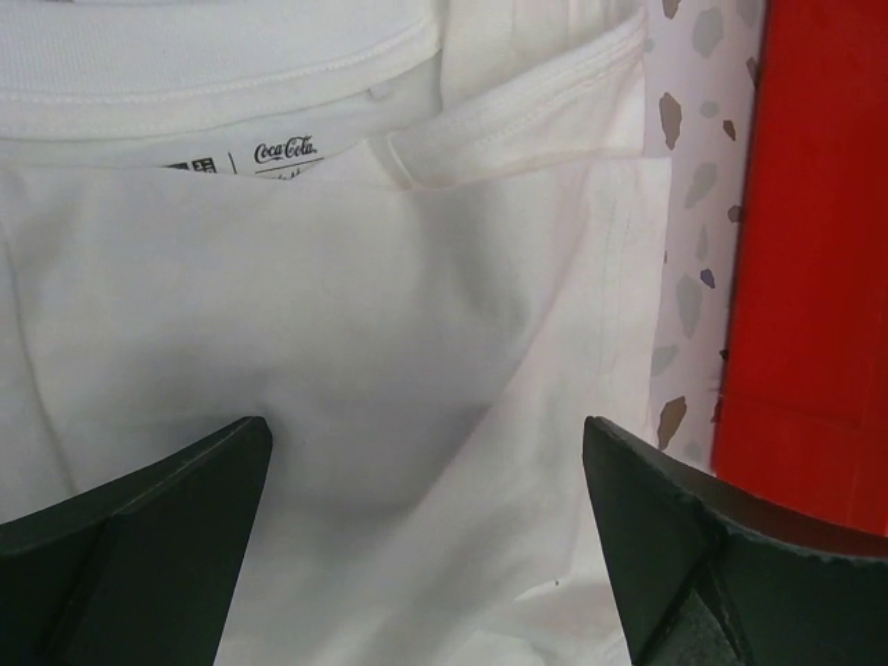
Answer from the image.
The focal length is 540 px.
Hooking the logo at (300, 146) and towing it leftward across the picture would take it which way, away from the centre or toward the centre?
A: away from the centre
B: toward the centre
A
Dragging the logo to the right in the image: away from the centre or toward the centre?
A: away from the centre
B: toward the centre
B
